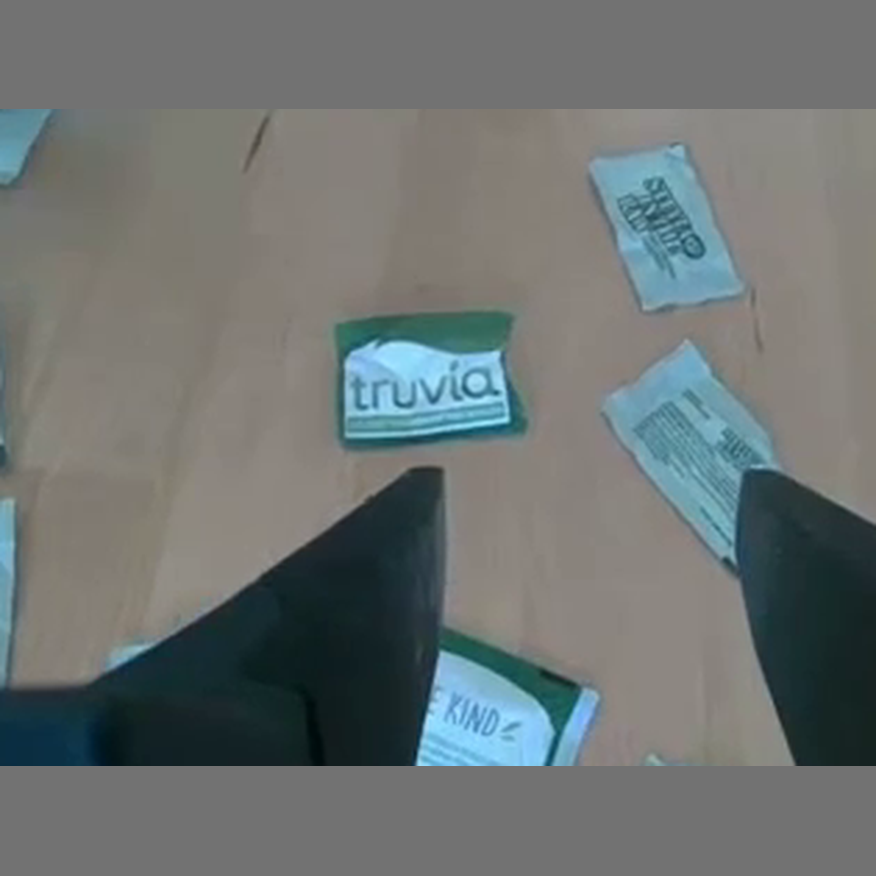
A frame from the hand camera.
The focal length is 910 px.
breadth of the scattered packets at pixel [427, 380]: 5.0 cm.
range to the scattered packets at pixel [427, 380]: 25.7 cm.
